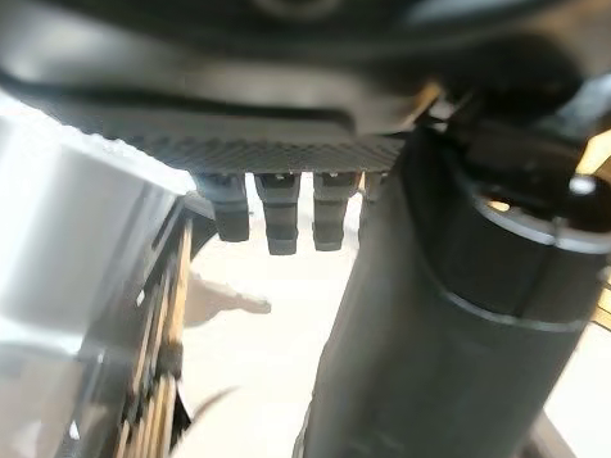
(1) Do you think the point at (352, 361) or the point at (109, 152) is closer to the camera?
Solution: The point at (352, 361)
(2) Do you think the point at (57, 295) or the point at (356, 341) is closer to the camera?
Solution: The point at (356, 341)
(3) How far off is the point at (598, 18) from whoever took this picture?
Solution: 4.5 cm
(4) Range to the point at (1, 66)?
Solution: 5.4 cm
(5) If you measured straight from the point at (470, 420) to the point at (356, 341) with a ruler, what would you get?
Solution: 2.1 cm
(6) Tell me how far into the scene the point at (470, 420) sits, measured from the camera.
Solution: 5.6 cm
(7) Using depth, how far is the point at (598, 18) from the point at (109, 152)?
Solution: 32.6 cm
